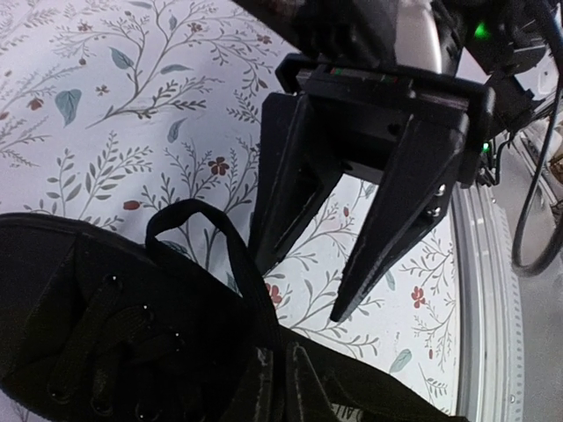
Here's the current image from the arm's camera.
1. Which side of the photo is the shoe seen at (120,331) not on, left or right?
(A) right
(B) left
(A) right
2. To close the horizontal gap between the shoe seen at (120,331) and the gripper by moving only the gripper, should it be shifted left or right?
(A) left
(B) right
(A) left
